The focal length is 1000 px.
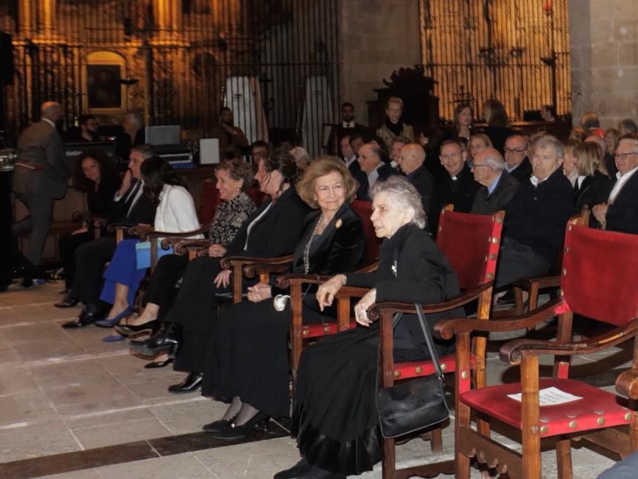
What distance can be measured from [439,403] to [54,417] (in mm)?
2115

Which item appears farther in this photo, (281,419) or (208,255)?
(208,255)

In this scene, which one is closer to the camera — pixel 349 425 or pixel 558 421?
pixel 558 421

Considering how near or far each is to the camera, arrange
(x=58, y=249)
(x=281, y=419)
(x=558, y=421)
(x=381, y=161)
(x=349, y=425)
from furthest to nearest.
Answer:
(x=58, y=249)
(x=381, y=161)
(x=281, y=419)
(x=349, y=425)
(x=558, y=421)

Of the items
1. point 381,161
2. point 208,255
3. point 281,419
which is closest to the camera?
point 281,419

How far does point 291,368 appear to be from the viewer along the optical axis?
4.46 metres

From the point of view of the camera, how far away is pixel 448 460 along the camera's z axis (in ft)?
11.9

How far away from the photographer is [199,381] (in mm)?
4970

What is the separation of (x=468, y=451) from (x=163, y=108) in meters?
15.5

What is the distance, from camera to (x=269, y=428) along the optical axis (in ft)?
14.0

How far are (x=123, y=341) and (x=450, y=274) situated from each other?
122 inches

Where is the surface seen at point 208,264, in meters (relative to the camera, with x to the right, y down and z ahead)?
(-0.57, 0.13, 5.17)

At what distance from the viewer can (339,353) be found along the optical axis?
366 cm

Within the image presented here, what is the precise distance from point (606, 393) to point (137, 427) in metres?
2.19

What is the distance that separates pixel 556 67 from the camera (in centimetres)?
1833

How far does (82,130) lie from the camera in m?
11.6

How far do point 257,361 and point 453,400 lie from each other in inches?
37.5

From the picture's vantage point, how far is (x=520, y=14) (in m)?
18.5

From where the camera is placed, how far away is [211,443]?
4.10 m

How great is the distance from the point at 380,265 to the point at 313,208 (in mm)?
1305

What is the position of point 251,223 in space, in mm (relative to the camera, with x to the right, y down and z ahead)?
(-352, -86, 5212)

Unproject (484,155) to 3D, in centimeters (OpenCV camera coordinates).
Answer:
(93, -47, 561)

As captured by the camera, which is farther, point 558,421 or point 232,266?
point 232,266
